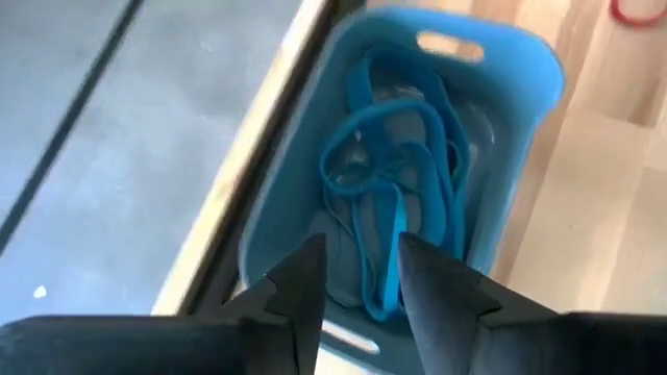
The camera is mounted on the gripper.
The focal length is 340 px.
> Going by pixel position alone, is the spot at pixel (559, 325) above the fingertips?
No.
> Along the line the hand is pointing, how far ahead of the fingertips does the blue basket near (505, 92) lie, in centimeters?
I'd say 7.7 cm.
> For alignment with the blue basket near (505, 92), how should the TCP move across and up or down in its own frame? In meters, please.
It's 0.074 m to the right and 0.044 m up.
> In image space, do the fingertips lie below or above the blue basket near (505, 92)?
The fingertips appear below the blue basket near (505, 92) in the picture.
